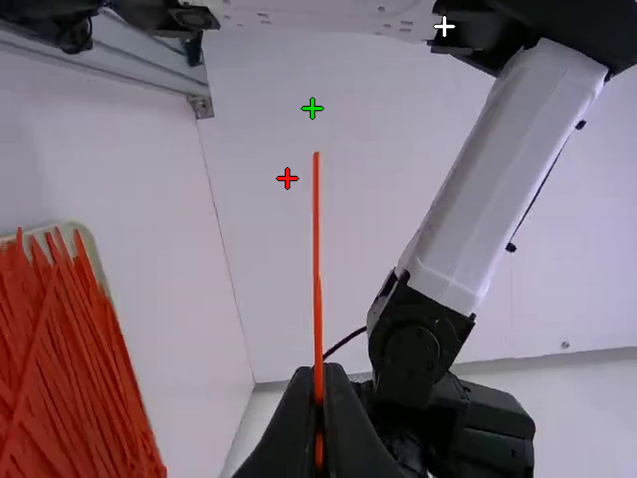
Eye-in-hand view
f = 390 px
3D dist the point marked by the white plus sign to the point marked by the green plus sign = 501 mm
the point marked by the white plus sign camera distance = 280 mm
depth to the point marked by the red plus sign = 796 mm
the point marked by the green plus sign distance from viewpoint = 758 mm
